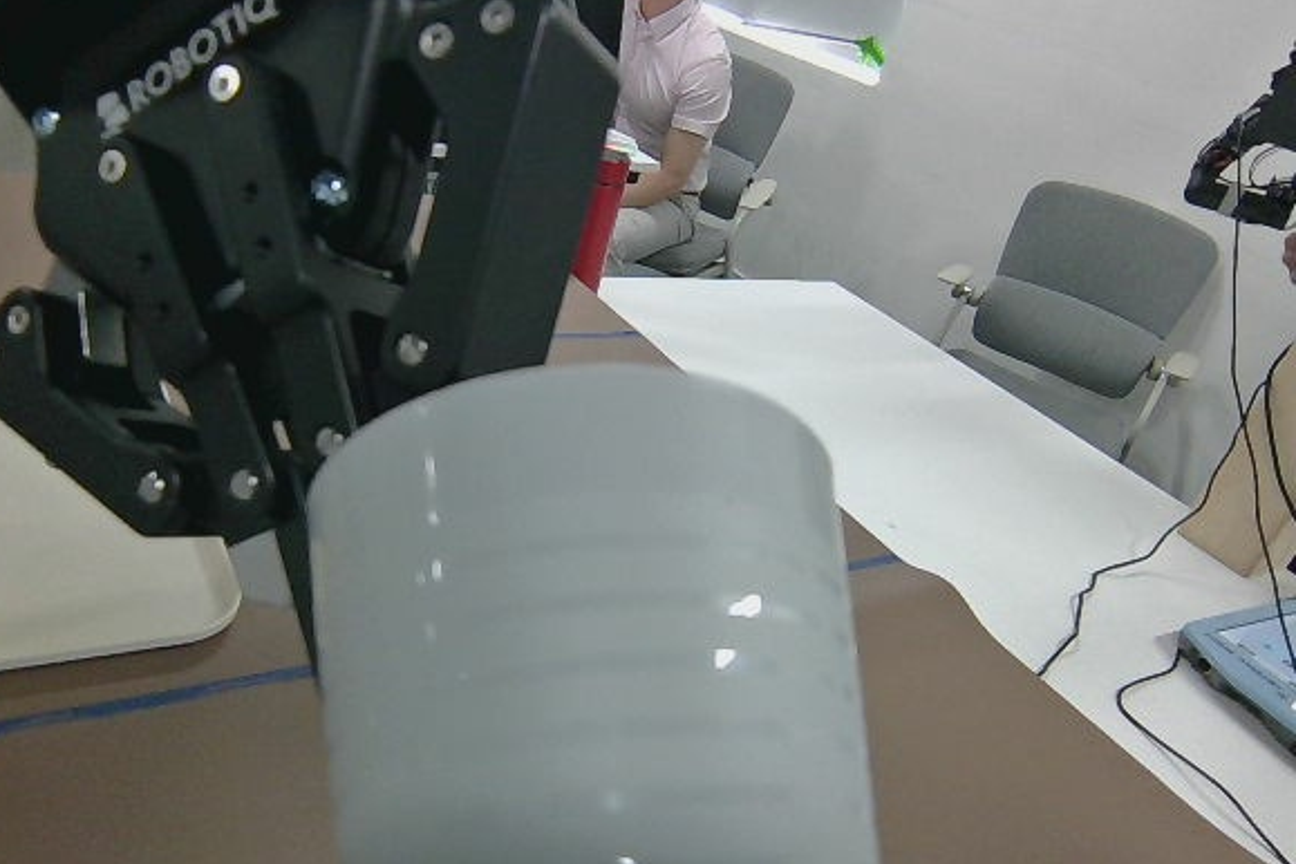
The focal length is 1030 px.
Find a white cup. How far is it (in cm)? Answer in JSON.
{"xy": [596, 742], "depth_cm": 11.3}
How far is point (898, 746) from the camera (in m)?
0.64
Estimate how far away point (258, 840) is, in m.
0.48
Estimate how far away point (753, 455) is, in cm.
13.1
